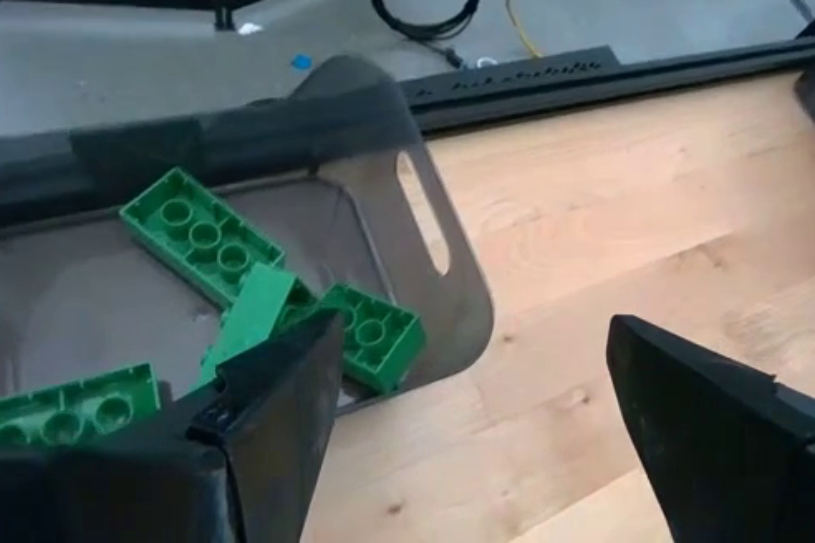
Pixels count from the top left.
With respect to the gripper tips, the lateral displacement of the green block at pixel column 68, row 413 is 148 mm left.
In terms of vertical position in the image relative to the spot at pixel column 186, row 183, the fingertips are further down.
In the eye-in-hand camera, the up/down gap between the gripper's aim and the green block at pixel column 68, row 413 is 71 mm down.
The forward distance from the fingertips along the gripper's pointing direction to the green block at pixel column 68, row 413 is 71 mm.
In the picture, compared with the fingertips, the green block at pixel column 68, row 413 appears lower.
